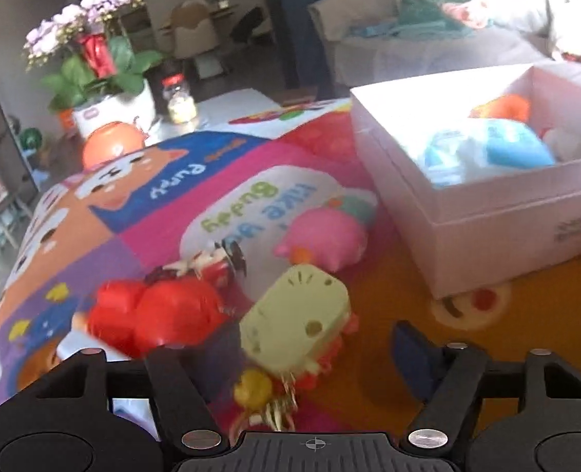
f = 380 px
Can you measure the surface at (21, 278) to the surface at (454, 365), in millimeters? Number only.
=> 367
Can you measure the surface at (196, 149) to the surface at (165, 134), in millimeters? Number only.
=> 710
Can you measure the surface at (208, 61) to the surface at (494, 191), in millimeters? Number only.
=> 4068
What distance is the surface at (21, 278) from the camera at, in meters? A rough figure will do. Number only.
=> 0.30
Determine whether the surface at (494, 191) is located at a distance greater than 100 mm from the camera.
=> yes
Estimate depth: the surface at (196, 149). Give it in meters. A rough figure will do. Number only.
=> 0.42
